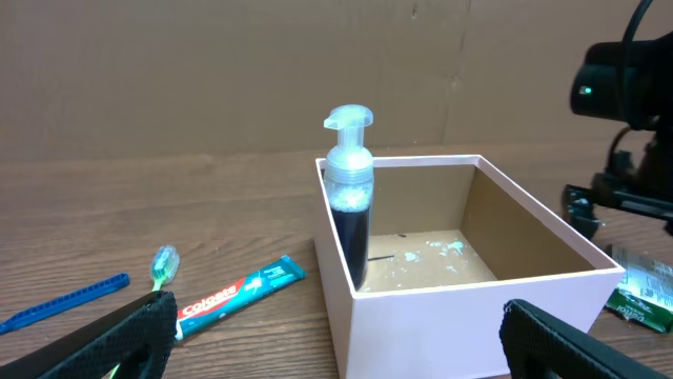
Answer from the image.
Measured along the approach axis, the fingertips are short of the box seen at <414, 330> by 0.083 m.
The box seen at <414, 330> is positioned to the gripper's right.
